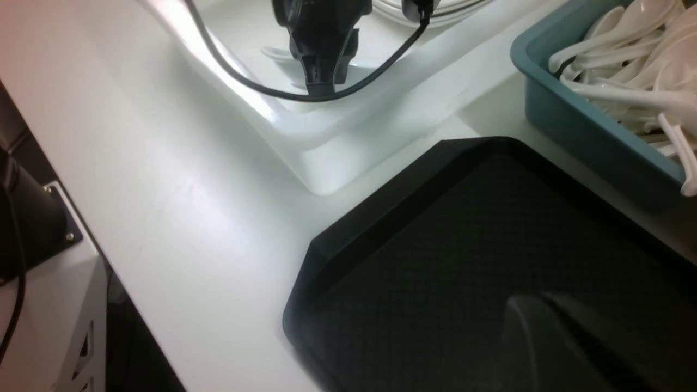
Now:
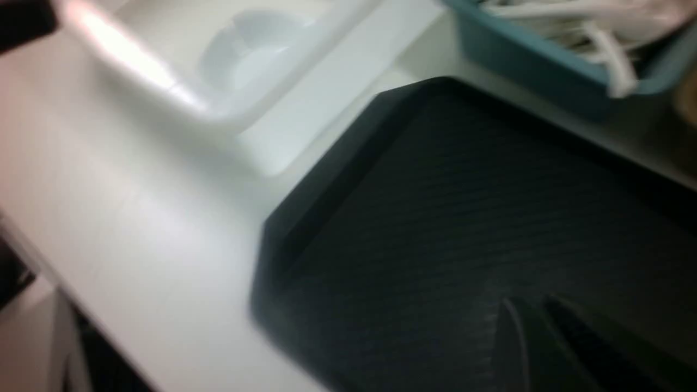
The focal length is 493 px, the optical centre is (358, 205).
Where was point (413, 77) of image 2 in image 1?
[473, 131]
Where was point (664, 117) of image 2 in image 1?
out of view
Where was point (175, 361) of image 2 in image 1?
[199, 358]
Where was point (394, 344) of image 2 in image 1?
[418, 388]
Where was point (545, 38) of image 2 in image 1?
[616, 121]
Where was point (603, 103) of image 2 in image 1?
[664, 197]
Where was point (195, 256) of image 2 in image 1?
[236, 259]
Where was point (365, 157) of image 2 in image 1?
[420, 197]
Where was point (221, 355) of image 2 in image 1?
[245, 362]
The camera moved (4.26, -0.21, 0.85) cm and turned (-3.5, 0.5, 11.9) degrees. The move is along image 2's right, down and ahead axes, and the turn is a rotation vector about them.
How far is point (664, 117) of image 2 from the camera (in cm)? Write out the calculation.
Same point in image 1: out of view, so can't triangulate
Depth by eye ≈ 46.9 cm
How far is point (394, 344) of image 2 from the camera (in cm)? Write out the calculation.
Same point in image 1: (418, 388)
Lens distortion: small
Corrected for the turn = (418, 388) rotated by (3.5, -0.5, -11.9) degrees = (445, 339)
Parallax in x = 445 - 394 = 51 px
Pixels from centre = 445 - 358 = 87 px
Depth = (focal length · move right - pixels from centre · move ahead) / parallax = (493 · 4.26 - 87 · 0.85) / 51 = (2100.18 - 73.95) / 51 = 2026.23 / 51 = 39.7 cm
